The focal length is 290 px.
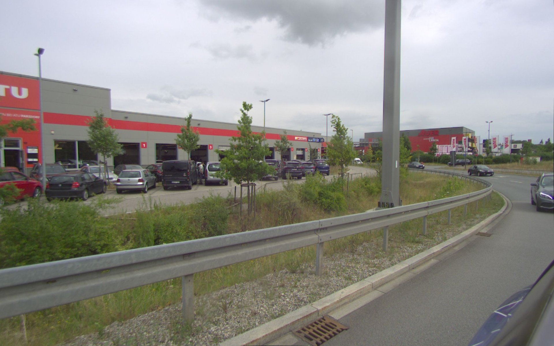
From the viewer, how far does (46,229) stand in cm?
704

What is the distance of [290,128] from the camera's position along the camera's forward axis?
2240 inches

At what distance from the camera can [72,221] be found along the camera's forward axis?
8487mm

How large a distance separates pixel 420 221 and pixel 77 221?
9.92m

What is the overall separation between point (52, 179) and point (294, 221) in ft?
41.1

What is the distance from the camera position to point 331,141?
21.9 m

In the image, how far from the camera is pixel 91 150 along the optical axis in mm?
19892

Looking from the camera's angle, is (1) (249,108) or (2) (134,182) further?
(2) (134,182)

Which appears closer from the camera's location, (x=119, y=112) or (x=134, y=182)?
(x=134, y=182)

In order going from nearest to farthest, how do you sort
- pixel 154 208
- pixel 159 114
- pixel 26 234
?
pixel 26 234 < pixel 154 208 < pixel 159 114

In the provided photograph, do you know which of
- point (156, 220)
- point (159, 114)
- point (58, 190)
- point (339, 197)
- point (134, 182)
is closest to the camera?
point (156, 220)

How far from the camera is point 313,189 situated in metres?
18.4

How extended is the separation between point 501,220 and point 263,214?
32.8ft

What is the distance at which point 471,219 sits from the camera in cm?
875

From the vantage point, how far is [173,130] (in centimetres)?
3810

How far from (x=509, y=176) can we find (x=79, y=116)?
160 feet

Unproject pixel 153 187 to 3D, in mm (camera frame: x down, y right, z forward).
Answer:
(1222, -8537, 20357)

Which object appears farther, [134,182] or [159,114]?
[159,114]

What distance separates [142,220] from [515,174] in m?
43.2

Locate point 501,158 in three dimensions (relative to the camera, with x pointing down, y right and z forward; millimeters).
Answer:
(-2565, 55476, 69784)

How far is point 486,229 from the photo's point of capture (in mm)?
7574

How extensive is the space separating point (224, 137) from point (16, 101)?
24.5 meters

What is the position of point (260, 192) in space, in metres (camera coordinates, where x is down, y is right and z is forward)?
(1.25, -0.76, 16.58)
